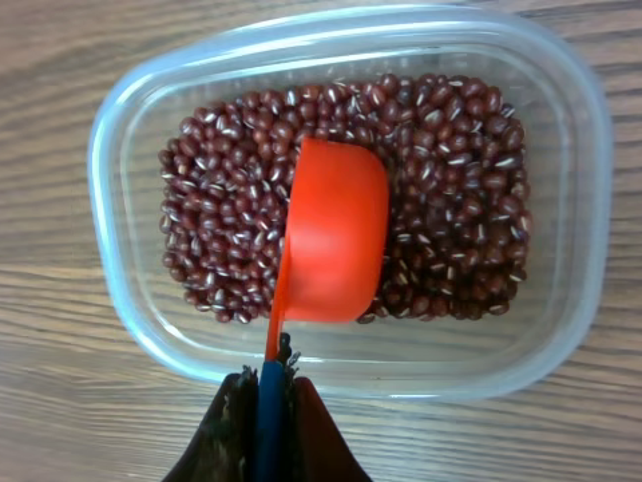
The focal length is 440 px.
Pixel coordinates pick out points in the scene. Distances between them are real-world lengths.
how far the spot at pixel [439, 332] from the spot at pixel [597, 147]
No need to be exact. Use a full sentence. -> The Euclidean distance from the spot at pixel [439, 332] to the spot at pixel [597, 147] measures 102 mm.
So how far away from us is the spot at pixel [602, 114] in this picture? No need to be exact. Use a full sentence. -> From the viewpoint of this photo, the spot at pixel [602, 114] is 179 mm away.
Does the spot at pixel [439, 332] appear deeper in the image than the spot at pixel [245, 307]? True or false? -> True
